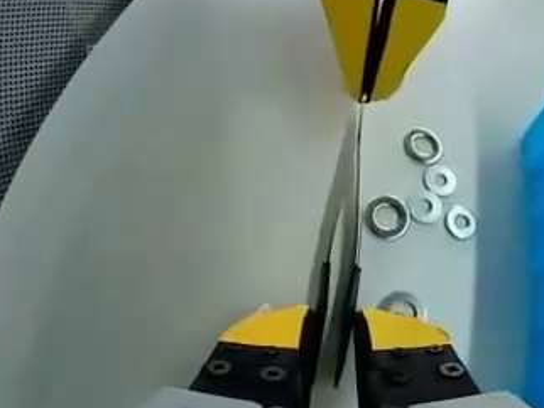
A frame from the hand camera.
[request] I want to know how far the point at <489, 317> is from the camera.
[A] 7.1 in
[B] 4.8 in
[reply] B
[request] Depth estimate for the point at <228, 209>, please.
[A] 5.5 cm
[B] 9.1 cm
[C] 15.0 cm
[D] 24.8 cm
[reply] C
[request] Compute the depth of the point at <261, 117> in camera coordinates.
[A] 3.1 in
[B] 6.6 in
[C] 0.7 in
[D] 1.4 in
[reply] B
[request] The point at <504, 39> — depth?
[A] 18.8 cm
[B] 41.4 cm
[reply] A
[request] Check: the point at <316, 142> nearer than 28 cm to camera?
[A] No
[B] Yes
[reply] B
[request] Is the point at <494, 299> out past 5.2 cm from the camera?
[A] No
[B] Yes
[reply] B
